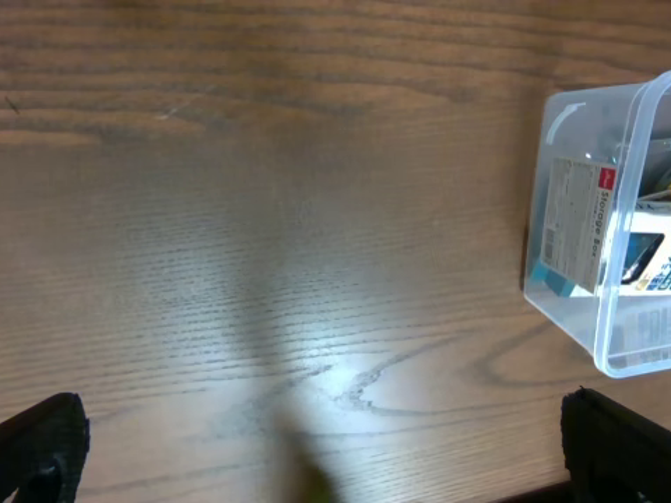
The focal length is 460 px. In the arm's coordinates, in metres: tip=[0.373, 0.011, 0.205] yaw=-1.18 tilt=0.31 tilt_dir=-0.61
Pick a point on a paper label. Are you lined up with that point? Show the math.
Paper label: at (583, 179)
Spot straight below the gripper: (254, 210)
Error right in the picture ≈ 0.200 m
Error up in the picture ≈ 0.024 m
Picture right, in the arm's axes = (cos(yaw), sin(yaw)) = (cos(-1.18), sin(-1.18)) = (0.381, -0.925)
Picture up, in the arm's axes = (-sin(yaw), cos(yaw)) = (0.925, 0.381)
Move = error right * picture right + error up * picture up = 0.200 * (0.381, -0.925) + 0.024 * (0.925, 0.381) = (0.098, -0.176) m
Goal = tip + move = (0.373, 0.011) + (0.098, -0.176) = (0.471, -0.165) m
Distance to move = sqrt(0.098^2 + (-0.176)^2) = 0.201 m
Lined up (within 0.02 m)? 0.201 >= 0.02, so no
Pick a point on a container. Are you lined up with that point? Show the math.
Container: at (645, 334)
Spot straight below the gripper: (254, 210)
Error right in the picture ≈ 0.274 m
Error up in the picture ≈ -0.090 m
Picture right, in the arm's axes = (cos(yaw), sin(yaw)) = (cos(-1.18), sin(-1.18)) = (0.381, -0.925)
Picture up, in the arm's axes = (-sin(yaw), cos(yaw)) = (0.925, 0.381)
Move = error right * picture right + error up * picture up = 0.274 * (0.381, -0.925) + (-0.090) * (0.925, 0.381) = (0.021, -0.288) m
Goal = tip + move = (0.373, 0.011) + (0.021, -0.288) = (0.394, -0.277) m
Distance to move = sqrt(0.021^2 + (-0.288)^2) = 0.289 m
Lined up (within 0.02 m)? 0.289 >= 0.02, so no
